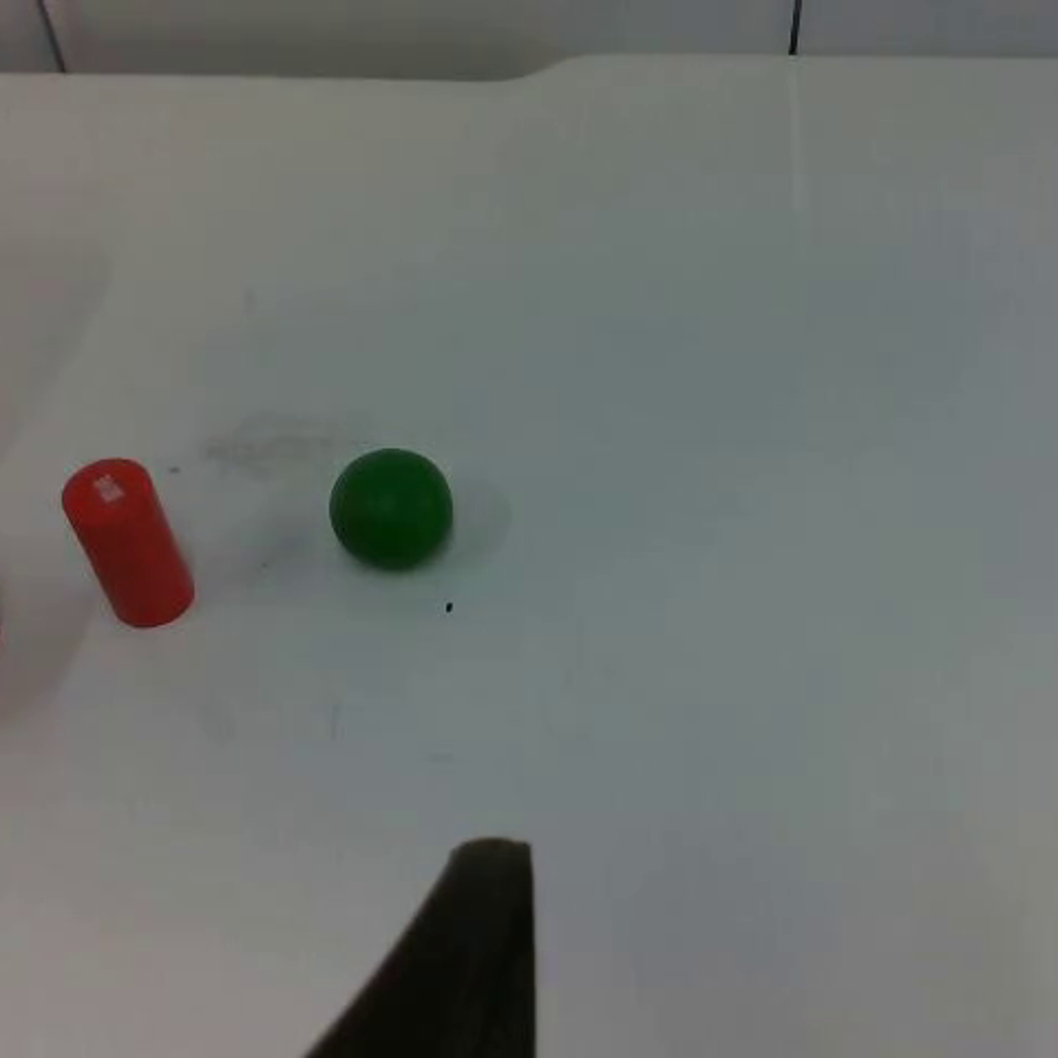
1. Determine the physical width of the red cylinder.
2.7 centimeters
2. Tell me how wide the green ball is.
4.3 centimeters
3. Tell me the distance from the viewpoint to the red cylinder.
43.6 centimeters
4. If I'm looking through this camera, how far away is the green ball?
47.4 centimeters
